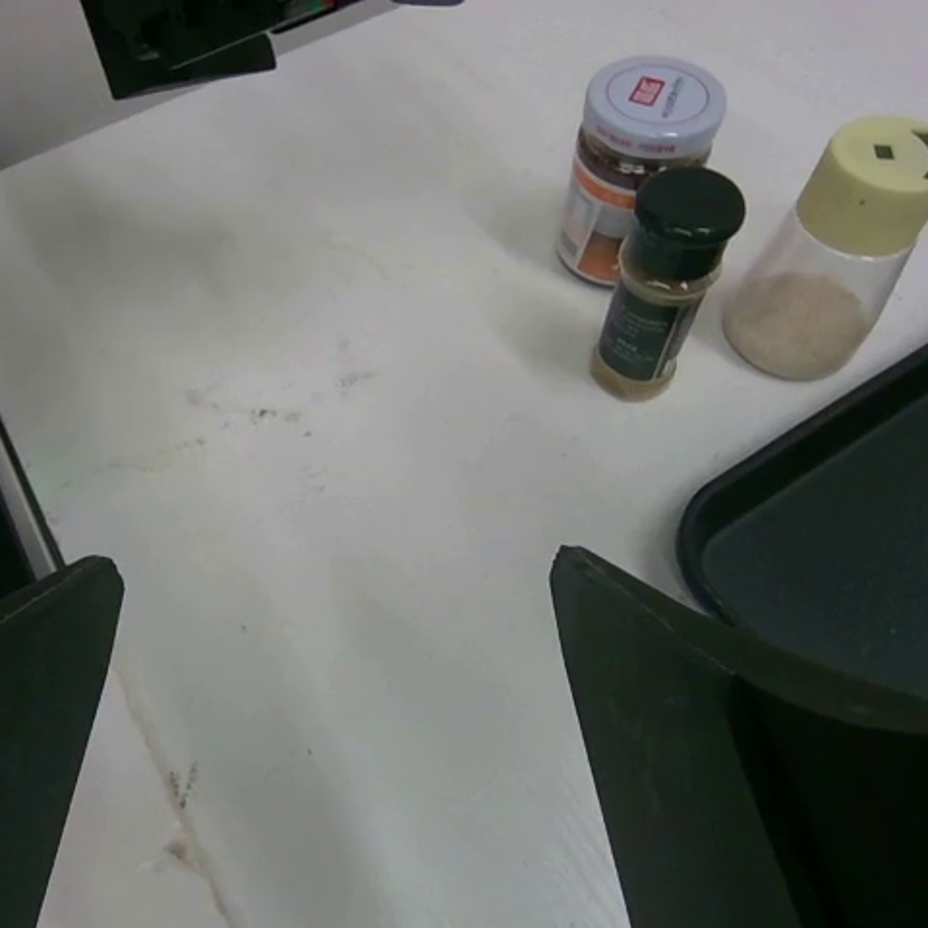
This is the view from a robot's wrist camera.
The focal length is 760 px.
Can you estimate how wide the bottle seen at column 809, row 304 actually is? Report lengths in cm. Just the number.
5
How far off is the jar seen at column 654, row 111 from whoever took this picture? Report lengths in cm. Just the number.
33
